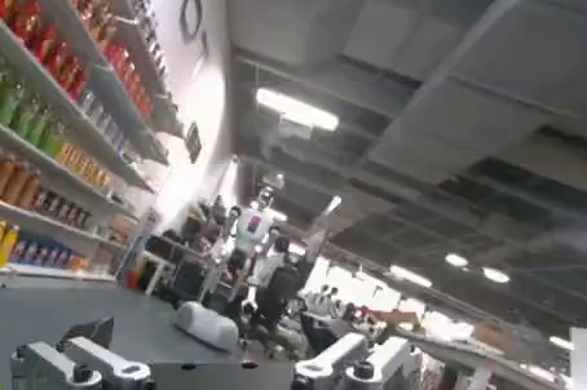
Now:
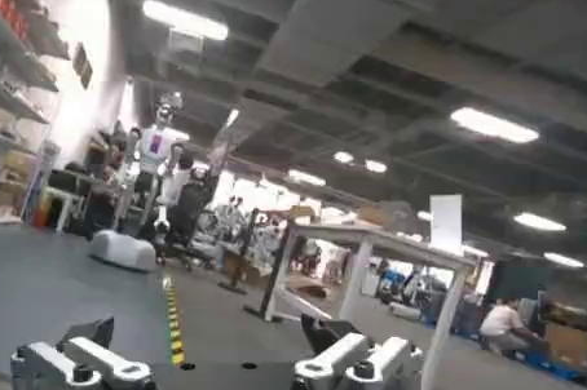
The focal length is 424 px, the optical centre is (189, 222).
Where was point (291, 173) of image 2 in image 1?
[393, 269]
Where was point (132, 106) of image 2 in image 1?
[234, 183]
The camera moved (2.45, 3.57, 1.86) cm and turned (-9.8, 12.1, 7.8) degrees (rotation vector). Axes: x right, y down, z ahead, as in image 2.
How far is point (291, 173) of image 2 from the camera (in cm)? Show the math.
Match in image 1: (393, 269)
Lens distortion: small
Corrected for the turn = (393, 269) rotated by (9.8, -12.1, -7.8) degrees = (291, 175)
Parallax in y = 175 - 173 = 2 px, too small to triangulate
Depth by eye ≈ 622.9 cm
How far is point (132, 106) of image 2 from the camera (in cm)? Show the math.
Match in image 1: (234, 183)
Lens distortion: small
Corrected for the turn = (234, 183) rotated by (9.8, -12.1, -7.8) degrees = (133, 108)
Parallax in y = 108 - 106 = 2 px, too small to triangulate
Depth by eye ≈ 624.3 cm
